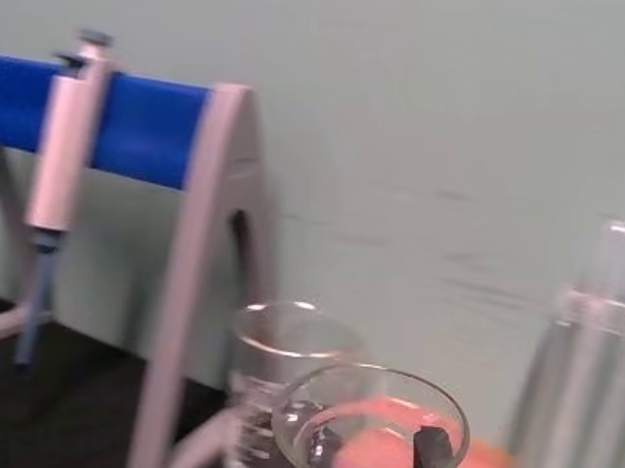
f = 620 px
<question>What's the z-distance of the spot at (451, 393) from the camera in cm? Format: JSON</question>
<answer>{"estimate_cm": 44.6}</answer>
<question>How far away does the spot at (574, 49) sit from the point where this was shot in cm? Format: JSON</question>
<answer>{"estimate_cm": 37.0}</answer>
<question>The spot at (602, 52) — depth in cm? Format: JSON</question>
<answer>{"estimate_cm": 36.2}</answer>
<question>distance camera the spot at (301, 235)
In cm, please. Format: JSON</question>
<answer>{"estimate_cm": 48.8}</answer>
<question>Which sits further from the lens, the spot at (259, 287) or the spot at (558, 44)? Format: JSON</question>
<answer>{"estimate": "spot at (259, 287)"}</answer>
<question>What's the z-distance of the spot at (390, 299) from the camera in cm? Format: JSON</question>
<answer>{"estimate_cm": 45.9}</answer>
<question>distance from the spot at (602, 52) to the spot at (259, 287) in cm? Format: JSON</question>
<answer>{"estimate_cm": 27.7}</answer>
